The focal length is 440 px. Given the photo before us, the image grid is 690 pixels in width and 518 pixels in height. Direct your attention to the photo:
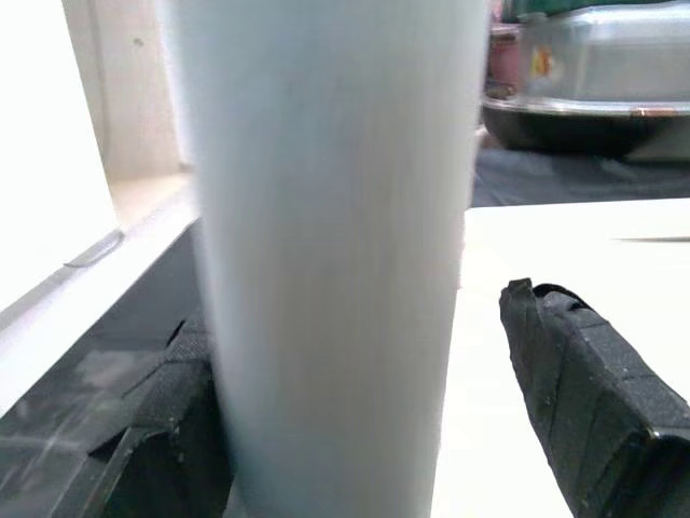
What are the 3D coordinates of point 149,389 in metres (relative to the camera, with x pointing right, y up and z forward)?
(-0.030, -0.020, 0.065)

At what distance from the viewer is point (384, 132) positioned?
0.162 ft

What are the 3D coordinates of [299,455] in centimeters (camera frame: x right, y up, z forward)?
(-0.7, -2.8, 6.2)

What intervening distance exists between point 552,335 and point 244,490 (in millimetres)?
58

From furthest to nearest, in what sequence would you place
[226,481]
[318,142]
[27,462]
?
1. [27,462]
2. [226,481]
3. [318,142]

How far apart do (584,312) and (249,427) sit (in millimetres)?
61

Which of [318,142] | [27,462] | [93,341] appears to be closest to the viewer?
[318,142]

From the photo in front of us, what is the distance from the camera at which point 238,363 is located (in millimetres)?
60

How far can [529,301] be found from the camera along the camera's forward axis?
87 mm

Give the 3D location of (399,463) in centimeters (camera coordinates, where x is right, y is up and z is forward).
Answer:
(0.8, -3.2, 6.7)

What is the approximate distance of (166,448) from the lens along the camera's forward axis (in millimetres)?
60

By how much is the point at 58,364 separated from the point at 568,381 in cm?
31.0

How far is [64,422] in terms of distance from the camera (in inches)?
9.38

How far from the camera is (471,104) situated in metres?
0.06

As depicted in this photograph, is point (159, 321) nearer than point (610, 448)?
No

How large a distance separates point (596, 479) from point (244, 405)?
0.176ft

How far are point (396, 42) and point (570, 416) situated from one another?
0.06 meters

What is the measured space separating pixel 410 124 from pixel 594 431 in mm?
53

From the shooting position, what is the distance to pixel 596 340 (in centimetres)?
7.1

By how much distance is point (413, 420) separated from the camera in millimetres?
65

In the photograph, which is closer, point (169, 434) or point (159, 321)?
point (169, 434)

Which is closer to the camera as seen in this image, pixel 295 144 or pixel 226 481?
pixel 295 144

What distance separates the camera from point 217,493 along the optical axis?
7.1cm
